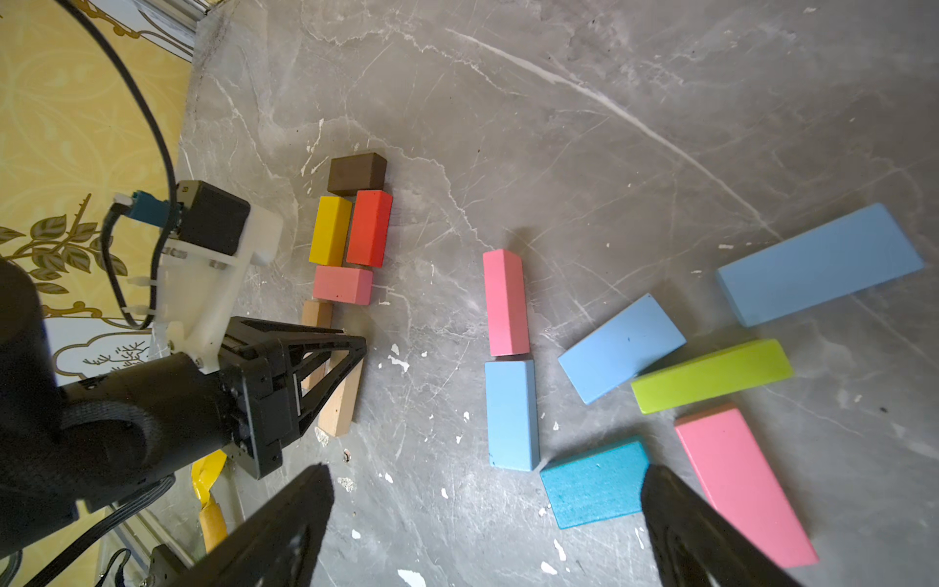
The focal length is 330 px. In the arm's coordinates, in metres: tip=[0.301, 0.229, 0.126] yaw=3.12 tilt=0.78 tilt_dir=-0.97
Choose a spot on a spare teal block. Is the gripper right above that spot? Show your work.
Spare teal block: at (595, 483)
Spot straight below the gripper: (580, 413)
Offset right in the image: about 0.011 m
Offset up in the image: about -0.030 m
Image right, in the arm's axes = (cos(yaw), sin(yaw)) = (cos(3.12), sin(3.12)) = (-1.000, 0.022)
Image up, in the arm's axes = (-sin(yaw), cos(yaw)) = (-0.022, -1.000)
Move = offset right * image right + offset up * image up = 0.011 * (-1.000, 0.022) + (-0.030) * (-0.022, -1.000) = (-0.010, 0.030) m
Goal = tip + move = (0.301, 0.229) + (-0.010, 0.030) = (0.291, 0.259) m
Length of the move = sqrt((-0.010)^2 + 0.030^2) = 0.032 m
Lined up (within 0.02 m)? 0.032 >= 0.02, so no
